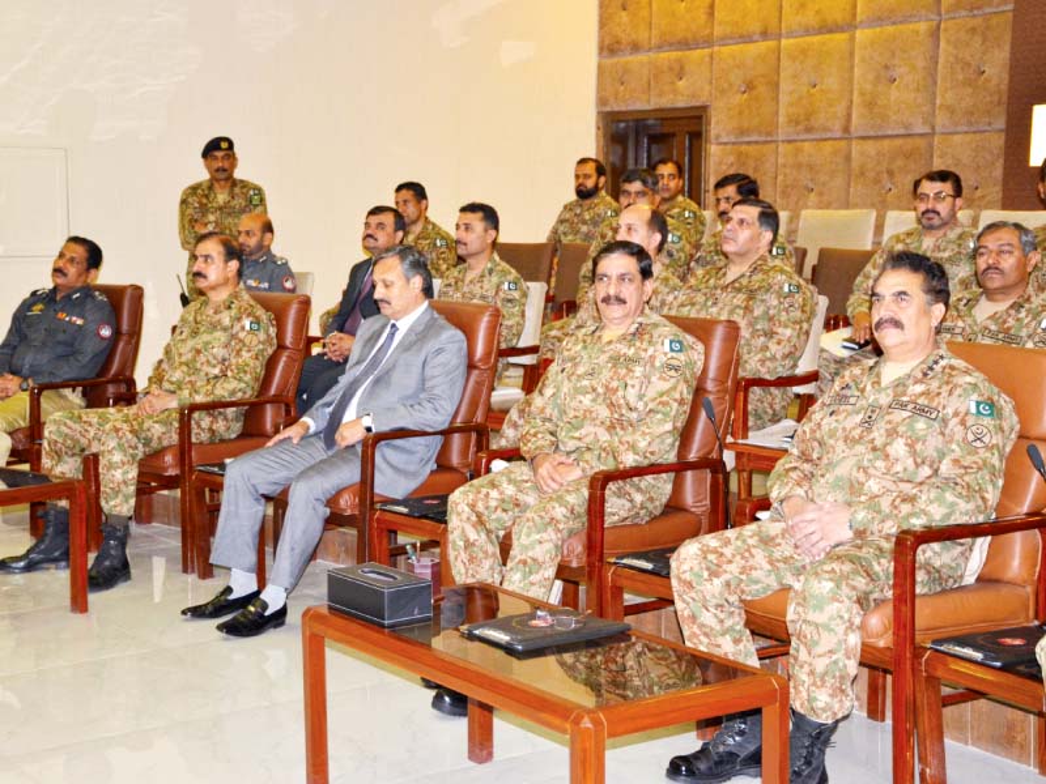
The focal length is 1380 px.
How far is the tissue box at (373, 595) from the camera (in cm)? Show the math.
Edges: (326, 581), (433, 609)
Actual span ~ 22.7 cm
Span in the image = sqrt((433 - 326)**2 + (609 - 581)**2) = 111 px
Distance from the camera = focal length * actual span / span in the image = 1380 * 22.7 / 111 = 282.2 cm
